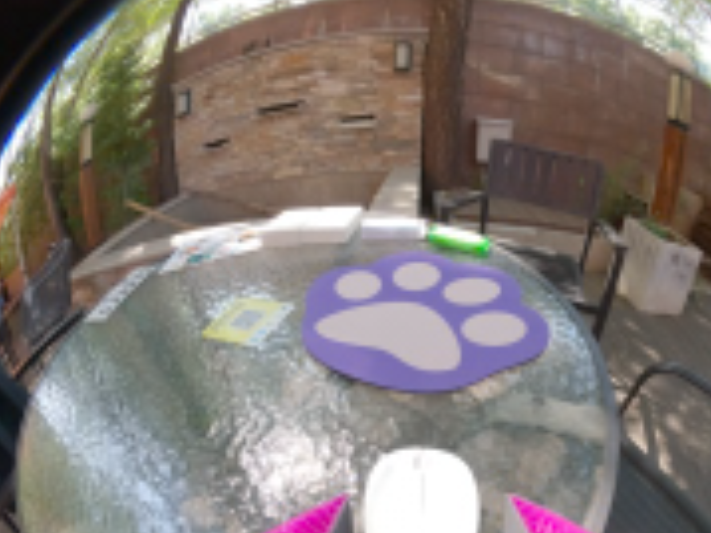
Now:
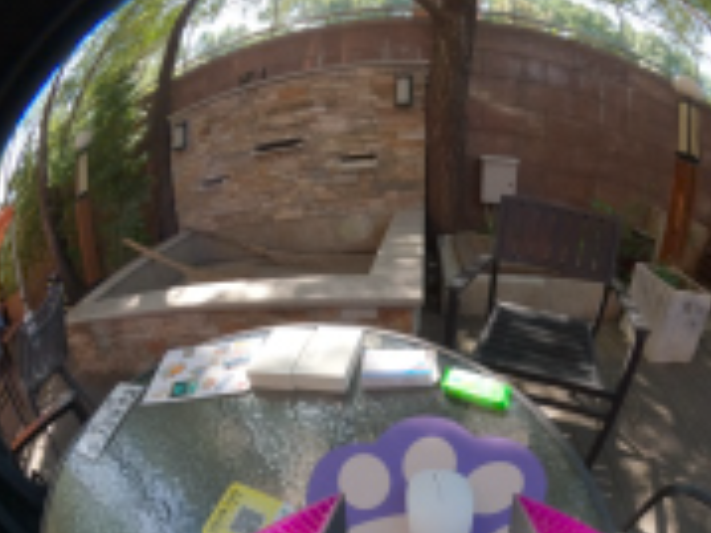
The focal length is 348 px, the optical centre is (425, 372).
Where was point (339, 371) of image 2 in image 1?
[341, 226]
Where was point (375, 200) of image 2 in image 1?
[372, 158]
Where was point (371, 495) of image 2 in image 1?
[363, 292]
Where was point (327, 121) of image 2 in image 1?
[328, 85]
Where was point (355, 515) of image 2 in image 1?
[348, 303]
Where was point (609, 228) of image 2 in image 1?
[593, 170]
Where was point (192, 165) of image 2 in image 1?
[195, 129]
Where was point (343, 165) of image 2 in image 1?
[343, 125]
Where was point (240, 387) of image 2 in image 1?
[252, 248]
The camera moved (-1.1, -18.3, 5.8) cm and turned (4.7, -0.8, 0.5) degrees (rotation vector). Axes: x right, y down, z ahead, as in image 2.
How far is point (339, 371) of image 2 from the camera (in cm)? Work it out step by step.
Same point in image 1: (341, 226)
Lens distortion: too large to triangulate
Depth by eye ≈ 45.6 cm
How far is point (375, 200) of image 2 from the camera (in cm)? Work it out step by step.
Same point in image 1: (372, 158)
Lens distortion: too large to triangulate
Depth by eye ≈ 276.4 cm
